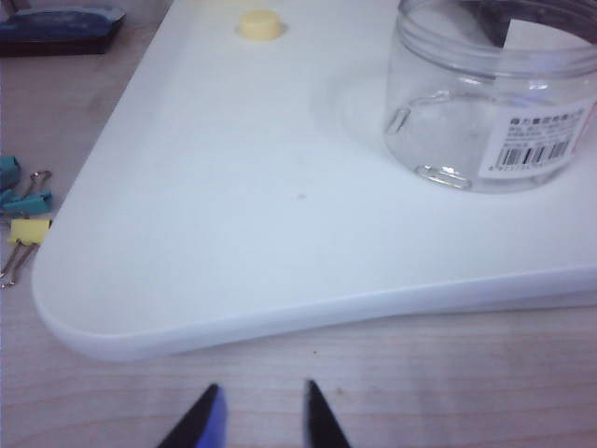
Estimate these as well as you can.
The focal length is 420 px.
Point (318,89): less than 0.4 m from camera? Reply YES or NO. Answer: YES
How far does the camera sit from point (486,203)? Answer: roughly 0.197 m
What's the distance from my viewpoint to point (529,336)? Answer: roughly 0.209 m
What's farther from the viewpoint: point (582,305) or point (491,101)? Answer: point (582,305)
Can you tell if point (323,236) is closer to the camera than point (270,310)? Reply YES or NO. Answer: NO
